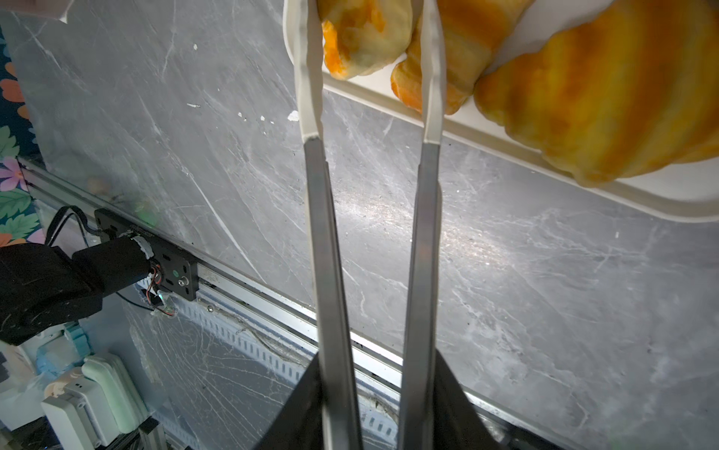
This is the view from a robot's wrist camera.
Input: From which side should air be blown at the croissant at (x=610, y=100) to move it toward the photo's middle, left or right?
Output: right
Input: Were the croissant swapped with the pale pastry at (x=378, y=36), would the croissant move toward the right side of the frame?
Output: no
Input: On which side should I place a label so it stays clear of the tray at (x=657, y=197), left or right?
Output: left
